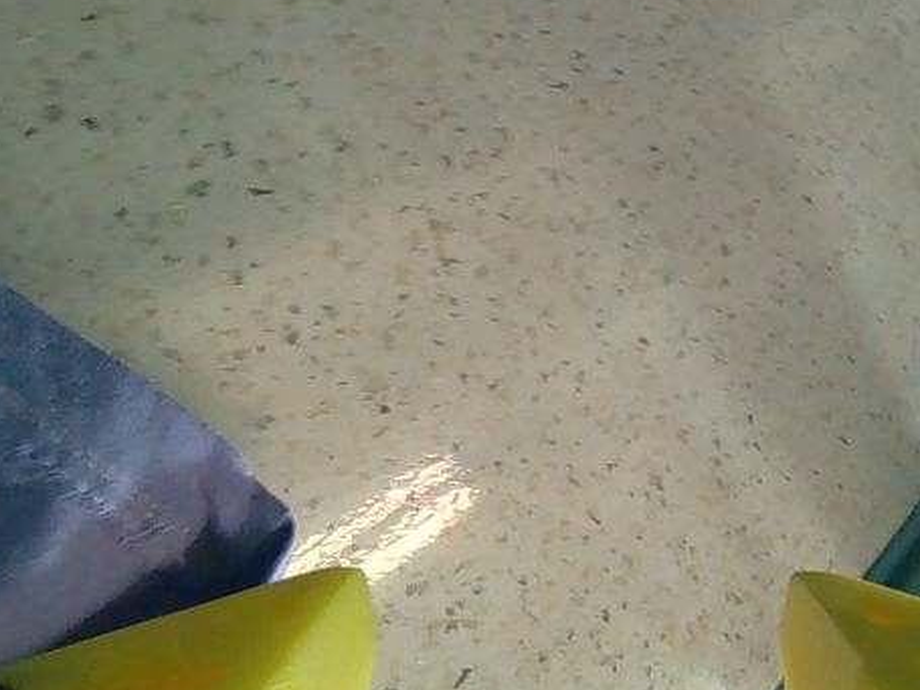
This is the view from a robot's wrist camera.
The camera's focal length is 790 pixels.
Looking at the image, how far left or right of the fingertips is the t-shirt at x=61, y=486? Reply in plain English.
The horizontal offset in the image from the tool tip to the t-shirt at x=61, y=486 is 89 mm left.
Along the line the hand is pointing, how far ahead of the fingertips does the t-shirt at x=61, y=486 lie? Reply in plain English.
Only counting the approach direction, the t-shirt at x=61, y=486 is forward of the fingertip plane by 38 mm.
